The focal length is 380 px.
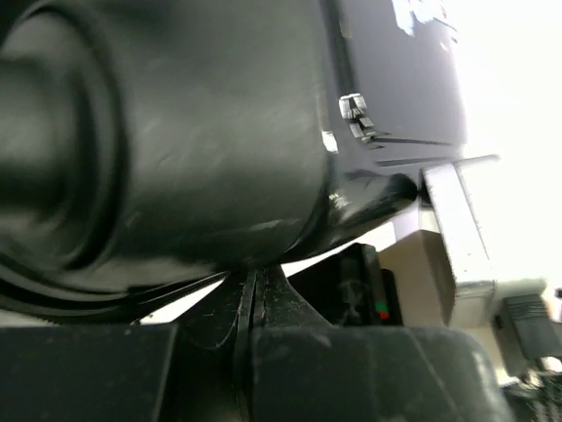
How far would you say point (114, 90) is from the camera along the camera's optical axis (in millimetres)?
81

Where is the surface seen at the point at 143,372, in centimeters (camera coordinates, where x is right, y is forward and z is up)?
(-1.4, 3.8, -1.6)

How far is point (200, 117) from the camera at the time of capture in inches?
3.64

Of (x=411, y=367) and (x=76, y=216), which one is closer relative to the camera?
(x=411, y=367)

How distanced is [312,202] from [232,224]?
27mm

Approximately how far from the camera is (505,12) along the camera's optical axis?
683 mm

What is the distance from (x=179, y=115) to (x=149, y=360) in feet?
0.21

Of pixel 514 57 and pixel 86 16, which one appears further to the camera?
pixel 514 57

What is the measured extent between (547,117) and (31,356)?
821mm

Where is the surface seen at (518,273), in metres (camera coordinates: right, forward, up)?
(0.067, 0.107, -0.018)

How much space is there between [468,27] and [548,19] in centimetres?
12.7

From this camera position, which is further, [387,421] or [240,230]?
[240,230]

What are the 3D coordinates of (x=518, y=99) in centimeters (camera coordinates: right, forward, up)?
(43.1, 68.6, 20.2)

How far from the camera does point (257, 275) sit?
0.364ft

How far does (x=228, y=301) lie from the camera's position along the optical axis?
3.59 inches

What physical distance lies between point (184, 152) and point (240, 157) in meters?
0.01

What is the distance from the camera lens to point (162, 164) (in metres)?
0.09

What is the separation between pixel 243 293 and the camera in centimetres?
9.6

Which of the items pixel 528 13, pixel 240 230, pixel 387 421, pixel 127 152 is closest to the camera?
pixel 387 421

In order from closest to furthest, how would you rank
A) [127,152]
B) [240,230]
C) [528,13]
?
[127,152], [240,230], [528,13]

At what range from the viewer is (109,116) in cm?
8.1

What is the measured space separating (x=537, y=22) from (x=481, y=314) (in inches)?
29.73

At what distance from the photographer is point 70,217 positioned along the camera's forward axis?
3.29 inches
